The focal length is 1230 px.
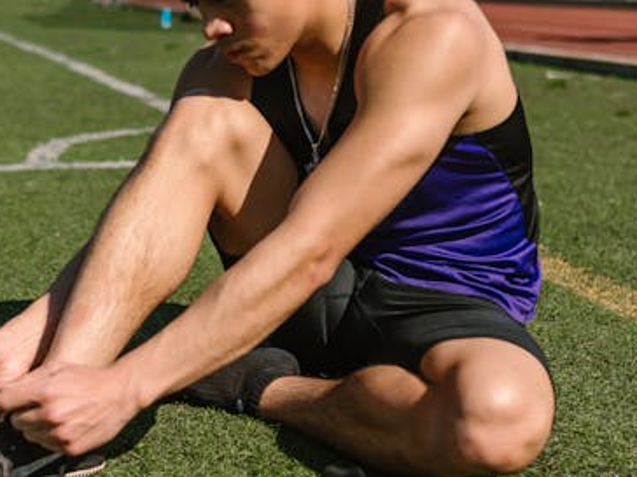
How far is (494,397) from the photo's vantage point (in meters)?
2.41

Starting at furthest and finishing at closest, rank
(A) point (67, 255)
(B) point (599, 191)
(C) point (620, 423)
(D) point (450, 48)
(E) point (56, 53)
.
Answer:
(E) point (56, 53) → (B) point (599, 191) → (A) point (67, 255) → (C) point (620, 423) → (D) point (450, 48)

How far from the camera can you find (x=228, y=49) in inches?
105

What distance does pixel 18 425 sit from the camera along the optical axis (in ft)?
7.54

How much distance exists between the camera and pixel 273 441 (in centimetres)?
288

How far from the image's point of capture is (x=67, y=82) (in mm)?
10642

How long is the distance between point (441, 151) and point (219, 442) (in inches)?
33.1

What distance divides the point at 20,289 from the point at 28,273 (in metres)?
0.20

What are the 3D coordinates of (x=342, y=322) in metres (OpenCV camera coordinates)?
(0.05, 0.20, 2.92)

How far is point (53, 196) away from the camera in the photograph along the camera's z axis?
561 centimetres

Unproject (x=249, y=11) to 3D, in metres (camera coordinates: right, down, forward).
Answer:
(-0.15, -0.48, 2.61)

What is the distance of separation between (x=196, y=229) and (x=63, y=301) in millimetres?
355

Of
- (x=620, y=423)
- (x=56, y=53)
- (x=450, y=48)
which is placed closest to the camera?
(x=450, y=48)

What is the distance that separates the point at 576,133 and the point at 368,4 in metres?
5.17

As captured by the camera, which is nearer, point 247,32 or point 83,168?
point 247,32

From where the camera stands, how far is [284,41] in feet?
8.80

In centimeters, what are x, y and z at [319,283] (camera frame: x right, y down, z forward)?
(0, 9, 243)

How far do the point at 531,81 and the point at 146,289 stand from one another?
877 centimetres

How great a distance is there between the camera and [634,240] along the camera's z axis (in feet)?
16.2

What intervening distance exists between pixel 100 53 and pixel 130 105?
5.02 meters

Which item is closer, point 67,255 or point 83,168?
point 67,255

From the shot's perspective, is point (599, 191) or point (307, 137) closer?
point (307, 137)

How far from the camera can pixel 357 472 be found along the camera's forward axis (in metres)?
2.24
